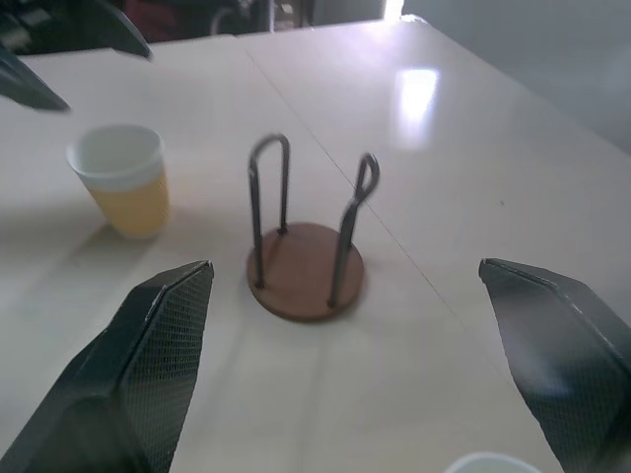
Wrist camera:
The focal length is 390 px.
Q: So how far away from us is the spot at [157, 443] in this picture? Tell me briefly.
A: It's 6.7 centimeters away.
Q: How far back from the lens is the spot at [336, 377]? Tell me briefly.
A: The depth is 28.6 centimeters.
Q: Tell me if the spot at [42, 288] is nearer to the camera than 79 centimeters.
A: Yes.
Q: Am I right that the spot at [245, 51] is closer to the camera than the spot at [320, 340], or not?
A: No.
